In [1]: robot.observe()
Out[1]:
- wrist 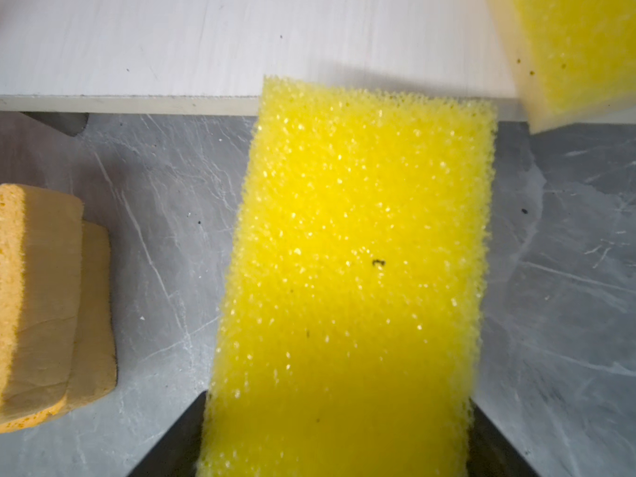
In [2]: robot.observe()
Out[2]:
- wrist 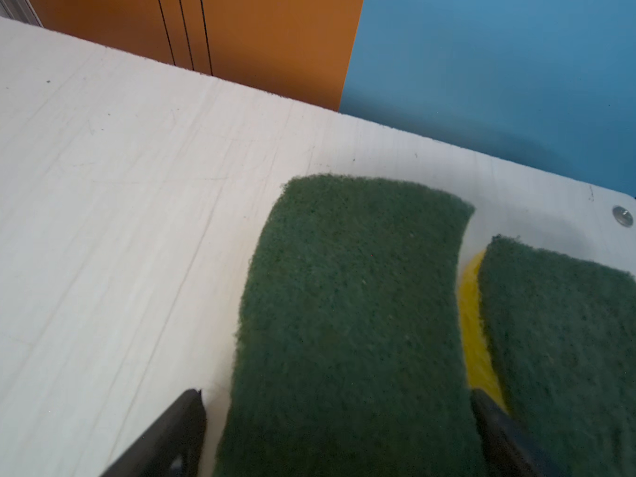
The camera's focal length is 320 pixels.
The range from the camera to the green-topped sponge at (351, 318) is 0.100 metres.
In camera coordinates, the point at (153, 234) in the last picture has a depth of 0.129 metres.
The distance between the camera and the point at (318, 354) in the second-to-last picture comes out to 0.079 metres.
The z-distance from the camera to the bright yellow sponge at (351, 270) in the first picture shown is 0.081 metres.
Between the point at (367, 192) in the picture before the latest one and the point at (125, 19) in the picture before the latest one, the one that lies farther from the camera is the point at (125, 19) in the picture before the latest one.
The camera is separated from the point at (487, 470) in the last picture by 0.083 metres.
